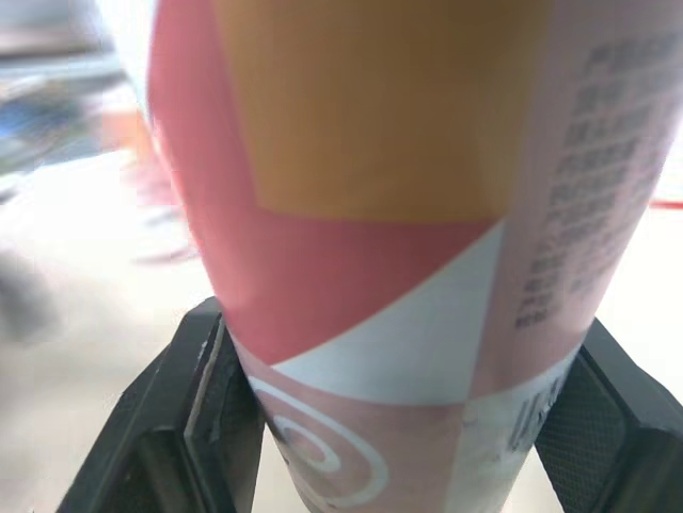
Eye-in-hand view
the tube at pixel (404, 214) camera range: 4 cm
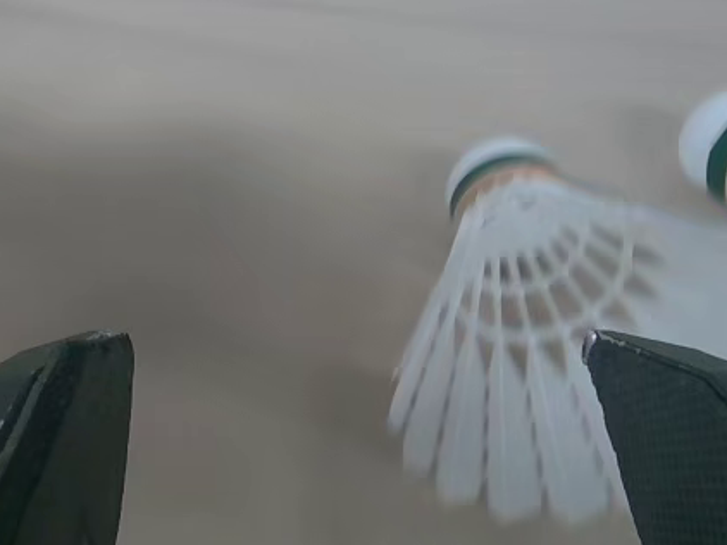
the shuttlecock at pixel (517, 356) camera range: 14 cm
